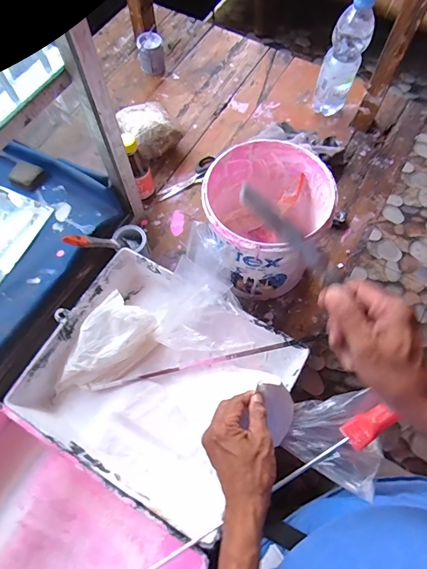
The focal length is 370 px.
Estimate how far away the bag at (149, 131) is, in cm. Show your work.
Edge pixels: (121, 109), (163, 155)
True span ≈ 12.6 cm
Span in pixels = √((163 - 121)² + (155 - 109)²) = 62 px
Depth = focal length × true span / span in pixels = 370 × 12.6 / 62 = 75.2 cm
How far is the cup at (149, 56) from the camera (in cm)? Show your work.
Edge pixels: (149, 31), (154, 76)
True span ≈ 10.3 cm
Span in pixels = √((154 - 149)² + (76 - 31)²) = 45 px
Depth = focal length × true span / span in pixels = 370 × 10.3 / 45 = 84.7 cm
